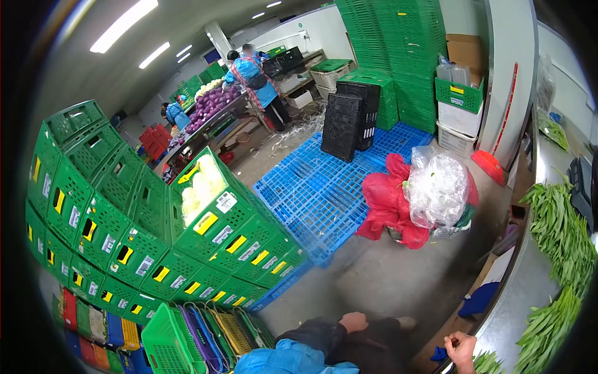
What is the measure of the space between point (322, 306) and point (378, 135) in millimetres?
1777

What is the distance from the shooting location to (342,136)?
1.858 metres

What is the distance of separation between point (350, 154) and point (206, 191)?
1.412m

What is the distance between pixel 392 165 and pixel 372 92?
2.629 feet

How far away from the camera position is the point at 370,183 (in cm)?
117.3

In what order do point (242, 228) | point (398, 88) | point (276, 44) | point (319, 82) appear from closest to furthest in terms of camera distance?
point (242, 228) < point (398, 88) < point (319, 82) < point (276, 44)

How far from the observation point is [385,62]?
1.776m

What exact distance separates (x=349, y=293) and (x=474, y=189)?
1206 millimetres

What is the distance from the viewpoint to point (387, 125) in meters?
2.038

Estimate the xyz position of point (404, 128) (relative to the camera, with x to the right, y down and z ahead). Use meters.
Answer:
(1.061, -0.725, 2.042)

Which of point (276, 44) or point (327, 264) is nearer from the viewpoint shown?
point (327, 264)

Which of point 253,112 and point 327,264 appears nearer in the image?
point 327,264

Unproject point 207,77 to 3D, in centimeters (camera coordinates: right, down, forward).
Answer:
(-507.5, -527.2, 684.9)

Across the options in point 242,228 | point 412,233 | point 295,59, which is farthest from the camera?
point 295,59

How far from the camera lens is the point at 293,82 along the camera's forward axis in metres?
3.080

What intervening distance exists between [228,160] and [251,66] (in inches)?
64.19

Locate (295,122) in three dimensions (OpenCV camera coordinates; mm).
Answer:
(-327, -1111, 3077)

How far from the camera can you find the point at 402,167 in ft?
4.220

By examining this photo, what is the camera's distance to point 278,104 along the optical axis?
3.059 meters

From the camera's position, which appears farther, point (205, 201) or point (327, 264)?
point (327, 264)

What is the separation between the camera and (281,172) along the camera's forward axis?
2.112 m

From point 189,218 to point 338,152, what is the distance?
1567mm

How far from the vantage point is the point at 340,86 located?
1.752 metres
